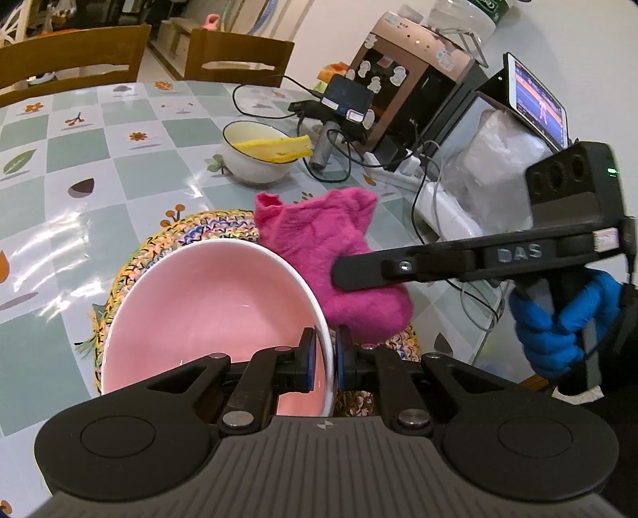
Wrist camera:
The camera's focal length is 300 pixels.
I'm trying to figure out if the surface at (236, 68) or the surface at (282, 142) is closer to the camera. Which? Use a full sentence.
Of the surface at (236, 68) and the surface at (282, 142), the shallower in depth is the surface at (282, 142).
Please tell me whether the surface at (233, 482) or the surface at (286, 269) is farther from the camera. Use a full sentence.
Seen from the camera, of the surface at (233, 482) and the surface at (286, 269) the further one is the surface at (286, 269).
is the surface at (393, 413) more distant from the lens than the surface at (291, 506)
yes
